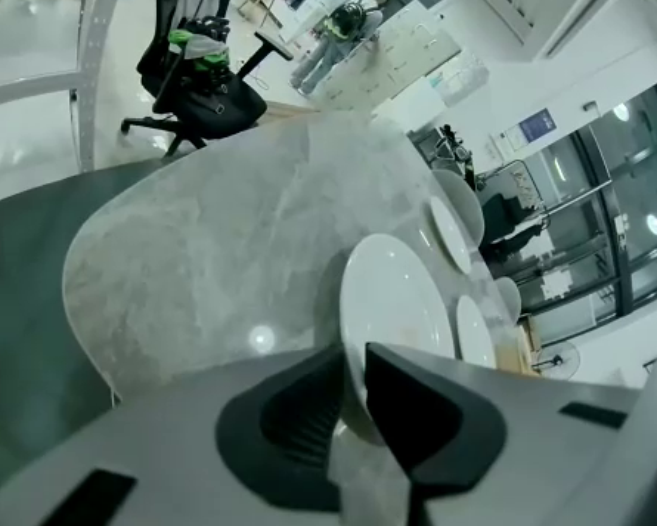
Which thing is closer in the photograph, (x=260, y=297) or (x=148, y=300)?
(x=148, y=300)

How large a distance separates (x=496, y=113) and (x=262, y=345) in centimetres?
334.4

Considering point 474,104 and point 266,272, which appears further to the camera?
point 474,104

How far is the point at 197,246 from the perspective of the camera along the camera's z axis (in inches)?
3.41

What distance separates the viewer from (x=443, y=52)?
1.64 meters

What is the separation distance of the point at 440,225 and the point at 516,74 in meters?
3.23

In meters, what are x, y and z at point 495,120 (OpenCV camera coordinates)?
(2.062, -1.738, 1.971)

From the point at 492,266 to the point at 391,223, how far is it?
374.5cm

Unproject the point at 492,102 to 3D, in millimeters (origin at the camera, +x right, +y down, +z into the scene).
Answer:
(2007, -1946, 1884)

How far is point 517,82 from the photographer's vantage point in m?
1.60

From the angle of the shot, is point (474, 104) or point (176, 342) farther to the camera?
point (474, 104)

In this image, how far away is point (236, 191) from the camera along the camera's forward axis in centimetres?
10.6

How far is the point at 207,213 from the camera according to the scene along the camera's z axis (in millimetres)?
93

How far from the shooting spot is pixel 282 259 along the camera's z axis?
0.11 meters

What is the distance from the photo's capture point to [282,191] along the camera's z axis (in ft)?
0.42

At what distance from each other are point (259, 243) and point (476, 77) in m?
3.15

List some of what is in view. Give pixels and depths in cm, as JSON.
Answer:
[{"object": "office chair", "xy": [220, 113], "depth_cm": 77.6}]

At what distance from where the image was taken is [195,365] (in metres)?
0.07
